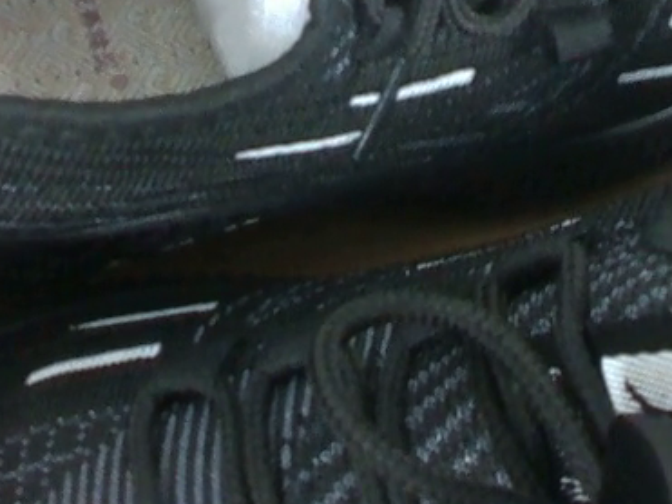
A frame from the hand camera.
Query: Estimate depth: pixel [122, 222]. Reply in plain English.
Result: Relative to the camera, pixel [122, 222] sits at a depth of 194 mm.
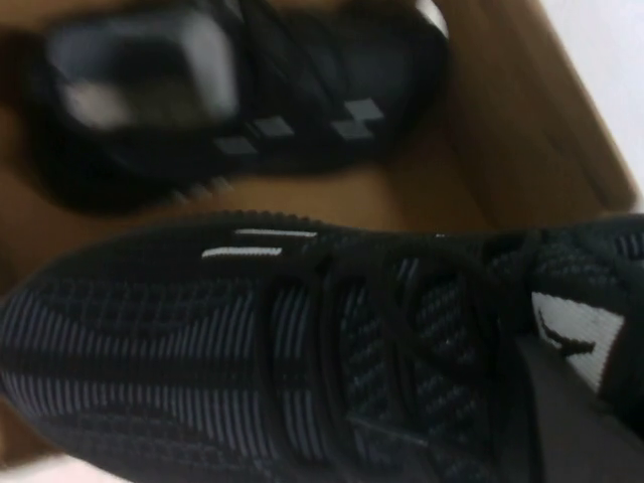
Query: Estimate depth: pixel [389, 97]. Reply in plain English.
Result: Relative to the camera, pixel [389, 97] sits at a depth of 355 mm.
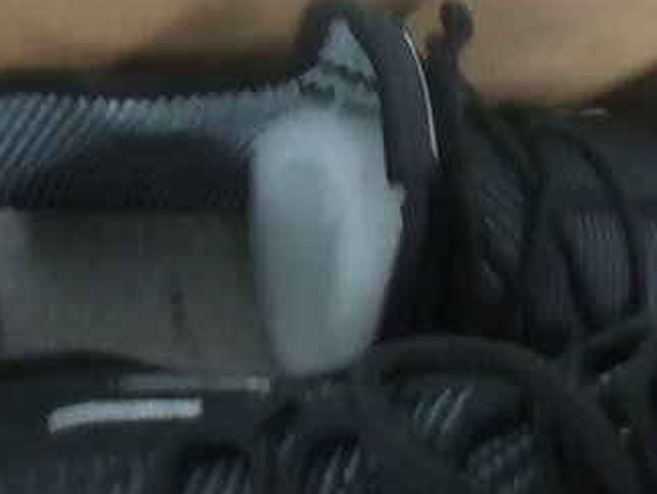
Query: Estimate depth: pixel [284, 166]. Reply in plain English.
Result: Relative to the camera, pixel [284, 166] sits at a depth of 270 mm.
